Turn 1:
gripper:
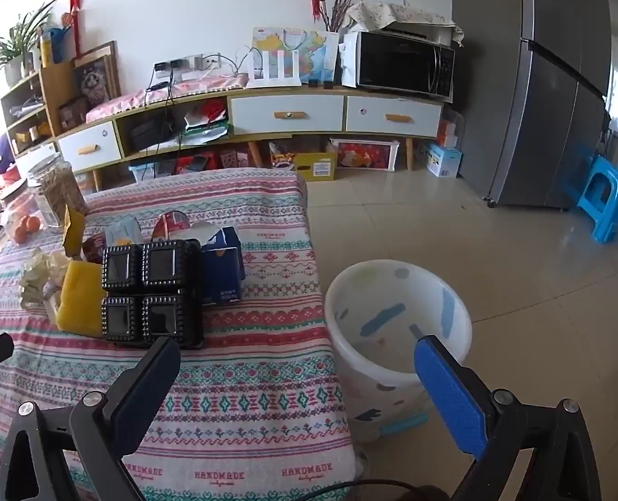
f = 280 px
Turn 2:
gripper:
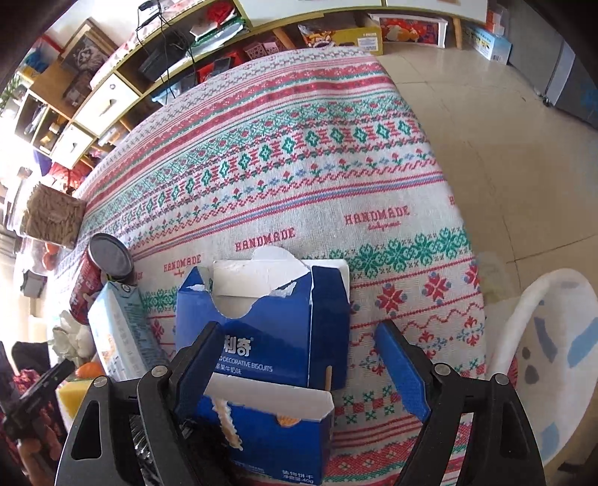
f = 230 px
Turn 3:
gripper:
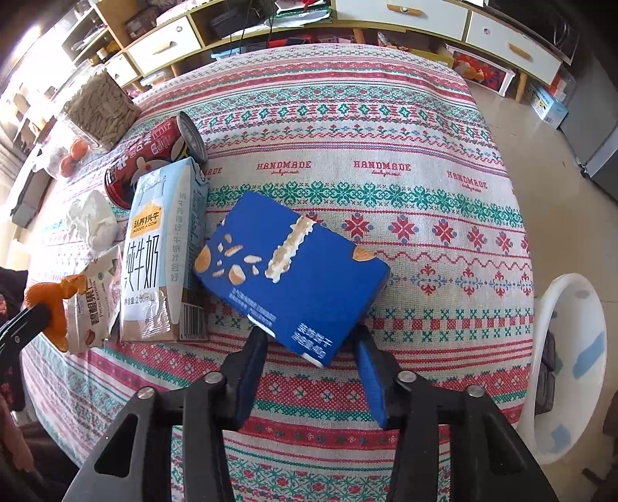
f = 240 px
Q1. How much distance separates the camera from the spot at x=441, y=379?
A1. 11.0 cm

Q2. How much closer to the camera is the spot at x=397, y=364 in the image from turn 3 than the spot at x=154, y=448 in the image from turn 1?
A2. 7.9 cm

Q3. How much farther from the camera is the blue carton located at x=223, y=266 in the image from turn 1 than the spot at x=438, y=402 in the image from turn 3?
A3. 21.8 cm

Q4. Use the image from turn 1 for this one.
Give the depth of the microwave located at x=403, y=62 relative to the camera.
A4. 93.7 cm

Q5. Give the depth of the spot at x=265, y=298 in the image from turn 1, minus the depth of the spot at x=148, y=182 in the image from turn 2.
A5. 11.7 cm

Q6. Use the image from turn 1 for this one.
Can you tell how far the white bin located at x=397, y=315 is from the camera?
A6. 42.3 cm

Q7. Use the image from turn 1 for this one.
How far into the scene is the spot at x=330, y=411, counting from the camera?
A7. 21.2 cm

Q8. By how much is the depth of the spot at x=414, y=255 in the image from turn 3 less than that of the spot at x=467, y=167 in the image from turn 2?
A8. 28.2 cm

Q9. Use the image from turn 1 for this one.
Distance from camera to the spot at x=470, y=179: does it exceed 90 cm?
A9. Yes

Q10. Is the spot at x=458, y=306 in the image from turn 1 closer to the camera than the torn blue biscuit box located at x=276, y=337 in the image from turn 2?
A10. No

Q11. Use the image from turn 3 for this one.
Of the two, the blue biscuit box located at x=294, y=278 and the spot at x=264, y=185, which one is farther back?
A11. The spot at x=264, y=185

